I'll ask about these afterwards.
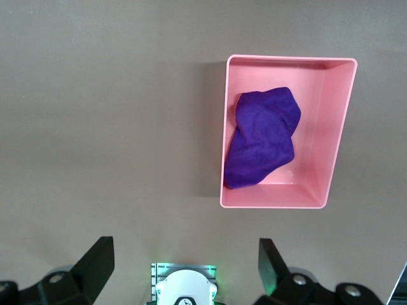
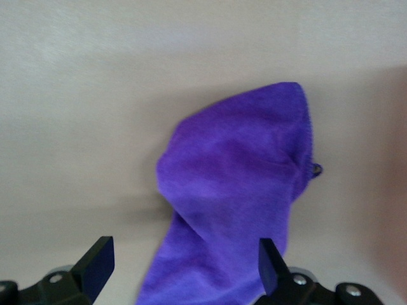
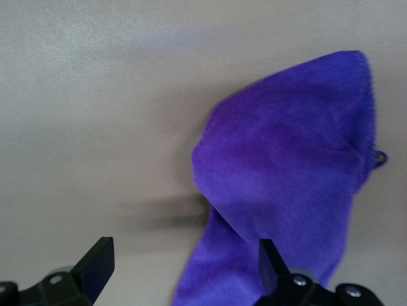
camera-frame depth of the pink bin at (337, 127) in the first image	500 mm
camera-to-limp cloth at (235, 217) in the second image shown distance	187 mm
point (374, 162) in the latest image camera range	182 mm
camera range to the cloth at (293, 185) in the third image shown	151 mm
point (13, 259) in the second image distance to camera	220 mm
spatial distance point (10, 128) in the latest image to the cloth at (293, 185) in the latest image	197 mm
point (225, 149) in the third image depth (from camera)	153 mm
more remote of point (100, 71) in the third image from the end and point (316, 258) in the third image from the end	point (316, 258) in the third image from the end
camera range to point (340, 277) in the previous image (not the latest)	272 mm
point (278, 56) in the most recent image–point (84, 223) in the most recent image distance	195 mm
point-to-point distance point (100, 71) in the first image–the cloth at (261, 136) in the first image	391 mm
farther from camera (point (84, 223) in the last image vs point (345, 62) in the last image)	point (84, 223) in the last image
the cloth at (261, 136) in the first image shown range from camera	576 mm
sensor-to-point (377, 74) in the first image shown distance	552 mm
